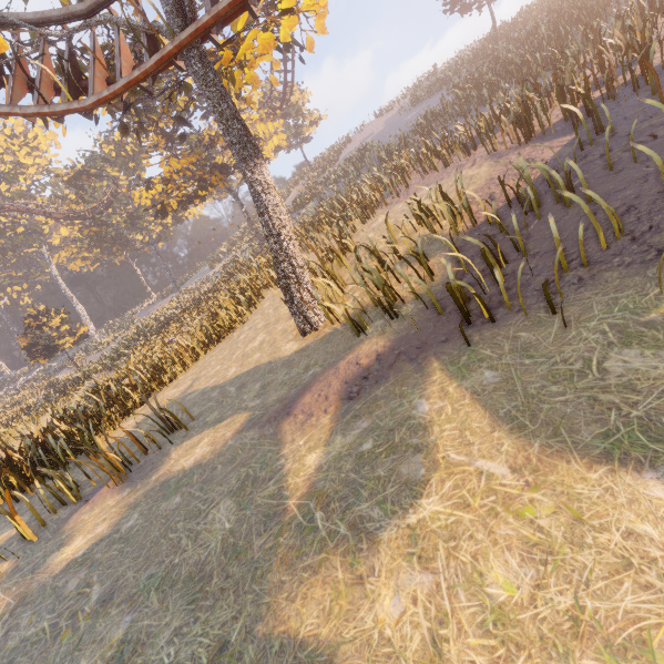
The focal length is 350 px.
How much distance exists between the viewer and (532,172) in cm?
837

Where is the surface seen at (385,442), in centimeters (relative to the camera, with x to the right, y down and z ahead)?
(64, 133, 423)

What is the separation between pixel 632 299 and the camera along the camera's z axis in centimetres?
404

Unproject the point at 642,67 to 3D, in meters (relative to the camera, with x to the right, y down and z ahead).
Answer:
(7.19, -6.13, 8.30)

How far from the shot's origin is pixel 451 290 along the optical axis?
5.02 m

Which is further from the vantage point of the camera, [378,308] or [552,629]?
[378,308]

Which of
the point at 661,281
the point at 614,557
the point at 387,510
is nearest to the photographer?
the point at 614,557

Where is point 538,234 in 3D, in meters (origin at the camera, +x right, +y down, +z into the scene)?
(3.52, -1.66, 6.08)

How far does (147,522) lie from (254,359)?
5.11m

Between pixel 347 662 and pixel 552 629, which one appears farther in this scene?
pixel 347 662

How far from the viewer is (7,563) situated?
20.9 feet

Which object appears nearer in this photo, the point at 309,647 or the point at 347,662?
the point at 347,662

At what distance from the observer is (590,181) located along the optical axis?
6358 millimetres

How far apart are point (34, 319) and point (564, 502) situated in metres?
44.8

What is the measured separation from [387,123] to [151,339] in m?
38.6

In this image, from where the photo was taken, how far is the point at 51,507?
744 centimetres

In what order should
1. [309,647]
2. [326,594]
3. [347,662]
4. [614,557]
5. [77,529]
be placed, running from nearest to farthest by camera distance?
[614,557]
[347,662]
[309,647]
[326,594]
[77,529]

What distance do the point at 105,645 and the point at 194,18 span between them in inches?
387

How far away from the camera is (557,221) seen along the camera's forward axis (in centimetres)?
603

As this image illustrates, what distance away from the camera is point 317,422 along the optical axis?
5.42 m

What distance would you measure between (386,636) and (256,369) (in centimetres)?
729

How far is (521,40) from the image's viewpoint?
26.9 metres

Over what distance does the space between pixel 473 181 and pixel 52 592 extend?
12.8 meters
